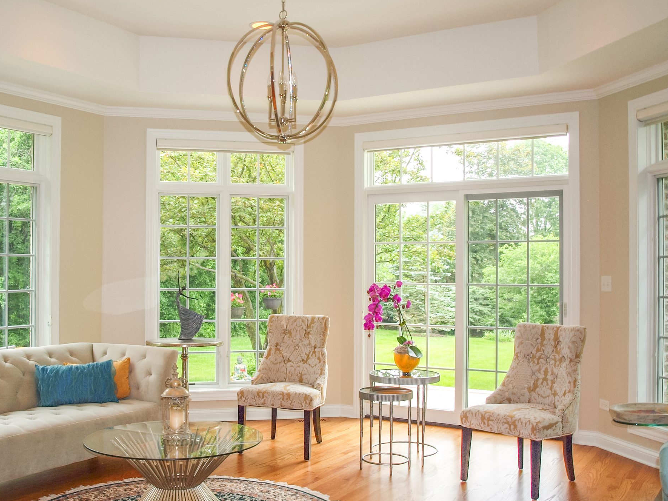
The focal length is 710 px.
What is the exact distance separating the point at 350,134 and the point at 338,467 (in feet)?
10.0

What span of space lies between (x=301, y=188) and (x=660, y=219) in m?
2.87

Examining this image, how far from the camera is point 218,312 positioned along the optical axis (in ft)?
20.2

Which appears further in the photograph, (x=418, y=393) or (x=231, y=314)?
(x=231, y=314)

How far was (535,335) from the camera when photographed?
4.81m

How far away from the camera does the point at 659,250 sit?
514 centimetres

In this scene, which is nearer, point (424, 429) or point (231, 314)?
point (424, 429)

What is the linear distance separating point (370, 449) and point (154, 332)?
2.16 metres

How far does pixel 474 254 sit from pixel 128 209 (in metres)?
2.96

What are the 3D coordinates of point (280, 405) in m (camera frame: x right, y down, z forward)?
(-0.38, 1.10, 5.00)

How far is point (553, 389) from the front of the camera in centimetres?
457

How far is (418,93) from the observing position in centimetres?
565

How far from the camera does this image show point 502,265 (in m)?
5.90

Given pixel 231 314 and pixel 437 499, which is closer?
pixel 437 499

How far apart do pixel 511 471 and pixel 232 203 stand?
10.5ft

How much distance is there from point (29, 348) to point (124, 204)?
63.5 inches

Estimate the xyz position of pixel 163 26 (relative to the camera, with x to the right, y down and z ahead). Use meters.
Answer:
(-1.29, -1.69, 5.27)

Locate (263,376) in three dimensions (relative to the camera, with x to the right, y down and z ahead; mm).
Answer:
(-549, 984, 5483)

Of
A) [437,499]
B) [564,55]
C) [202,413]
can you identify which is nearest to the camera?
[437,499]

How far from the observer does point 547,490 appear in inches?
170

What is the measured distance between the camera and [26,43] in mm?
4602

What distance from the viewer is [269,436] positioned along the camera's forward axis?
18.3 ft

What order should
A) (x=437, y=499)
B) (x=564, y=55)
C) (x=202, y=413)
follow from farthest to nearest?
1. (x=202, y=413)
2. (x=564, y=55)
3. (x=437, y=499)
